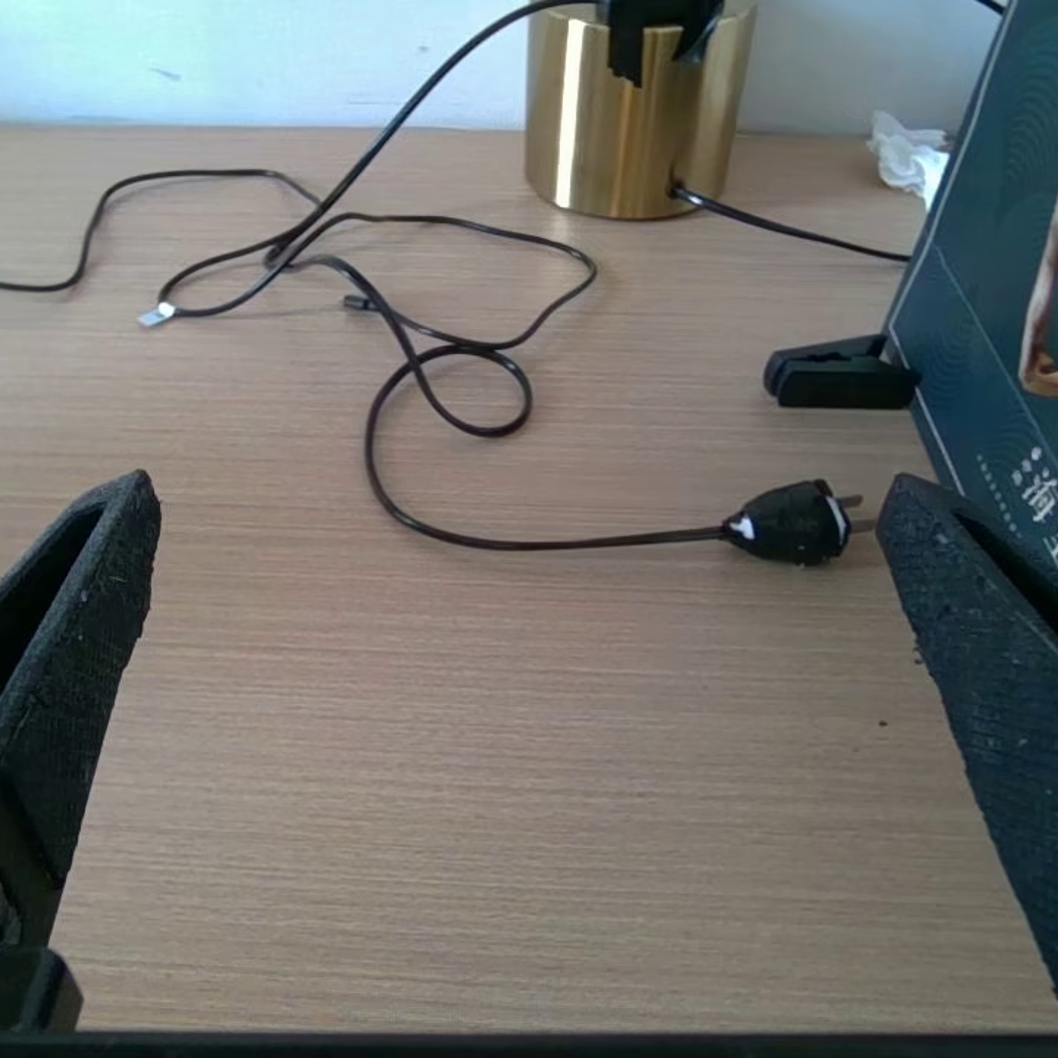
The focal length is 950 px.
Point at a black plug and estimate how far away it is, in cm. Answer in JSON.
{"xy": [791, 526], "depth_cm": 34.5}
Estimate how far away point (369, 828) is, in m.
0.286
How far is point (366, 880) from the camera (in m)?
0.274
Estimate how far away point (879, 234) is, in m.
0.512
